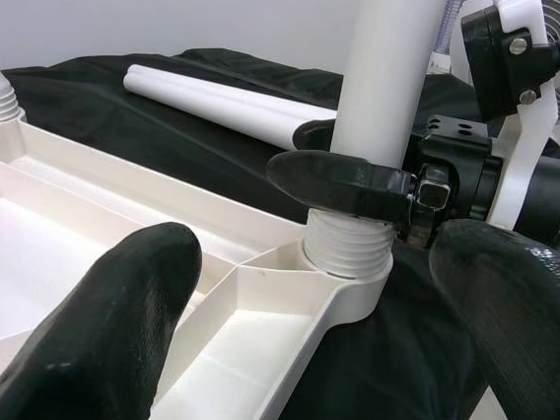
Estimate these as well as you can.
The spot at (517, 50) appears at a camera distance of 13.5cm.
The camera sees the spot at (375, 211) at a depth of 17.0cm.
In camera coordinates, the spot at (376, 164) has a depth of 16.9cm.
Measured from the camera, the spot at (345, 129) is 17.8cm away.
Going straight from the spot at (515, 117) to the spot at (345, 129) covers 6.5cm.
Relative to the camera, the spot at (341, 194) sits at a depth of 17.1cm.
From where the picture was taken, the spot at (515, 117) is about 15.0cm away.
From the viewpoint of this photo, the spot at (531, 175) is 15.5cm away.
